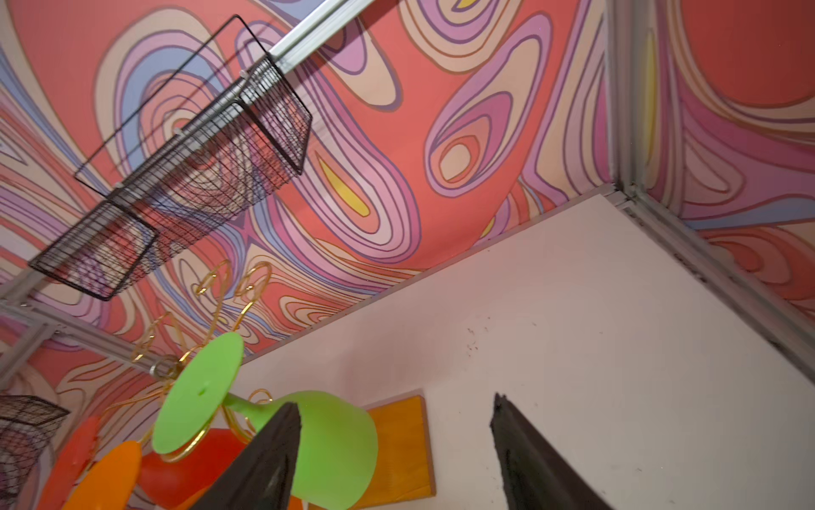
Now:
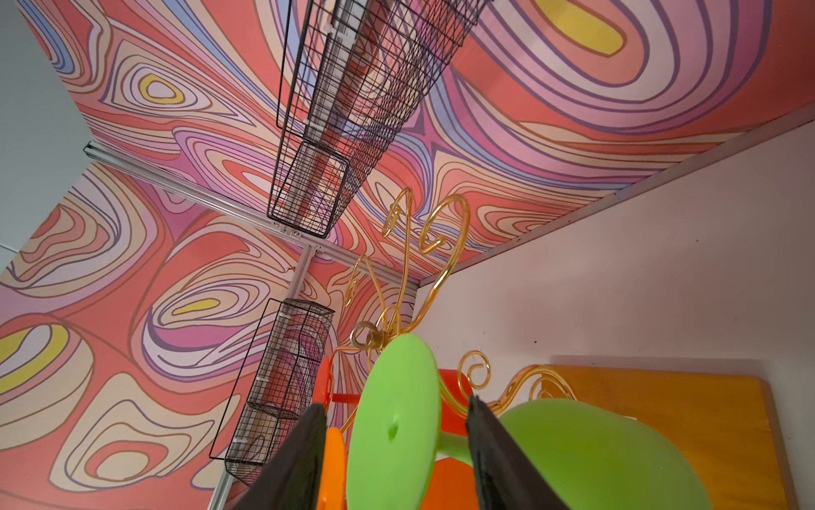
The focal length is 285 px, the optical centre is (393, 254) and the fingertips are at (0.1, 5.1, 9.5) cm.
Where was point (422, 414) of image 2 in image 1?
[226, 377]
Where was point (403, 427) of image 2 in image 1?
[211, 388]
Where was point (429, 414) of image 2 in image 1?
[230, 375]
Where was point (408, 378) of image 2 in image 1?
[222, 359]
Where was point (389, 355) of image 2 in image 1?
[208, 350]
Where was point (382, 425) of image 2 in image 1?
[194, 389]
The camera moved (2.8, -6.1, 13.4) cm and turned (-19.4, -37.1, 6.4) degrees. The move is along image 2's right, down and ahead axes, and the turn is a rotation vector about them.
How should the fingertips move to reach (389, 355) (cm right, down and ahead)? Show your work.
Same point in image 1: (208, 350)
Lens distortion: small
Without the rotation = (208, 350) rotated by (19.4, 37.1, -6.4) degrees = (422, 247)
Parallax in y = 247 − 355 = -108 px
Pixels from centre = 247 − 254 = -7 px
Depth = (focal length × move down − pixels from centre × move ahead) / parallax = (285 × (-6.1) − (-7) × 13.4) / (-108) = (-1738.5 − (-93.8)) / (-108) = -1644.7 / (-108) = 15.2 cm
Right of the camera ≈ -0.2 cm
Down from the camera ≈ 5.1 cm
Offset = (right, down, depth) − fingertips = (-0.2, 5.1, 15.2) − (0.1, 5.1, 9.5) = (-0.3, 0.0, 5.7) cm
Between the fingers? no
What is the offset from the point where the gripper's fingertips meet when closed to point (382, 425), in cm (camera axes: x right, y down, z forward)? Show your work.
Same point in image 1: (194, 389)
Lens distortion: small
Without the rotation = (194, 389) rotated by (19.4, 37.1, -6.4) degrees = (418, 276)
Parallax in y = 276 − 425 = -149 px
Pixels from centre = 276 − 254 = 22 px
Depth = (focal length × move down − pixels from centre × move ahead) / parallax = (285 × (-6.1) − 22 × 13.4) / (-149) = (-1738.5 − 294.8) / (-149) = -2033.3 / (-149) = 13.6 cm
Right of the camera ≈ -0.5 cm
Down from the camera ≈ 7.6 cm
Offset = (right, down, depth) − fingertips = (-0.5, 7.6, 13.6) − (0.1, 5.1, 9.5) = (-0.6, 2.5, 4.1) cm
Between the fingers? no
